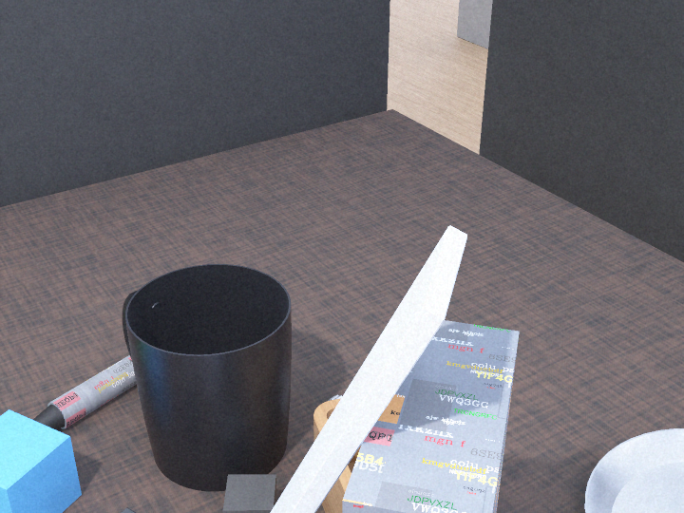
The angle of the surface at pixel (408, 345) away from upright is 0°.
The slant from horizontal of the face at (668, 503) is 0°.
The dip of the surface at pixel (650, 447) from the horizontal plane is 40°.
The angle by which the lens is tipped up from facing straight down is 59°.
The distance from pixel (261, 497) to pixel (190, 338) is 122 mm.
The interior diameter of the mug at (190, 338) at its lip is 88 mm.
